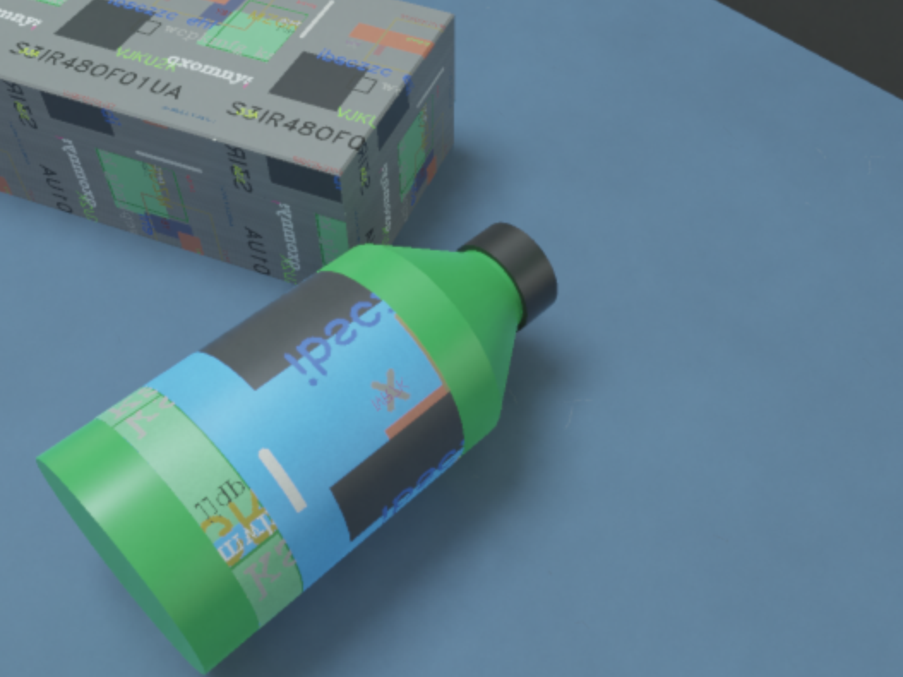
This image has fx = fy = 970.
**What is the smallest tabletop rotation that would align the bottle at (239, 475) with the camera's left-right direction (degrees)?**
44

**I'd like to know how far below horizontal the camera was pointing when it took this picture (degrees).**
51

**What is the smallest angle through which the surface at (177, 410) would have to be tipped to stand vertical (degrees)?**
81

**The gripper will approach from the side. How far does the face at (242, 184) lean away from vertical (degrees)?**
0

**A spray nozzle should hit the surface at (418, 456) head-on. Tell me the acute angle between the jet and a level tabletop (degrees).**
14

